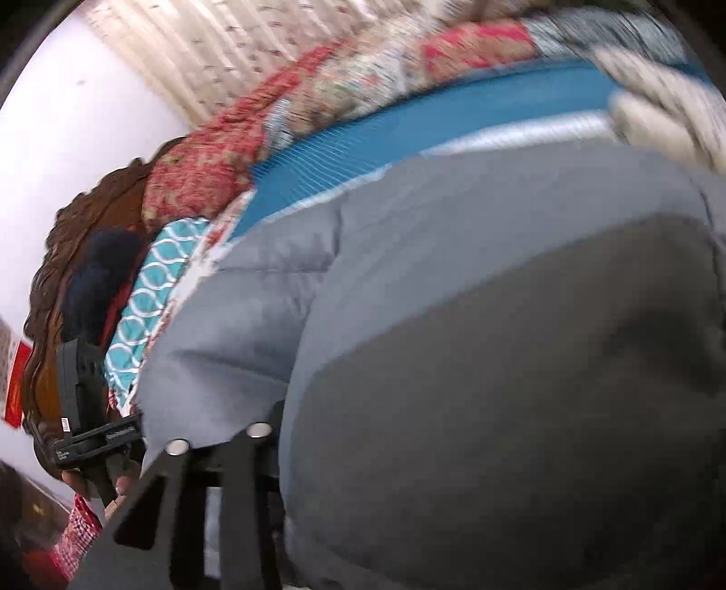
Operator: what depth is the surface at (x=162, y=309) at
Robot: 27.4 in, roughly.
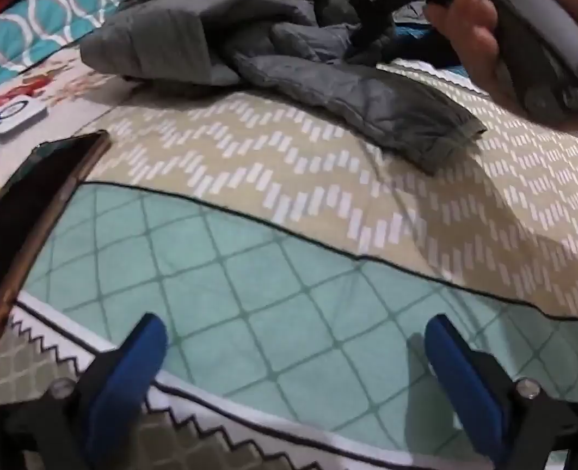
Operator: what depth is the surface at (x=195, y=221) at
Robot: 5.6 in, roughly.
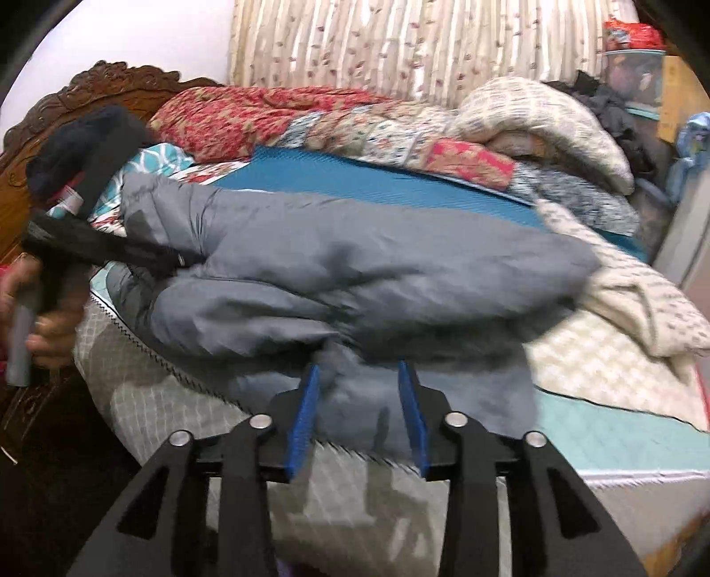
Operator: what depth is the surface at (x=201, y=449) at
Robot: 2.5 in, roughly.
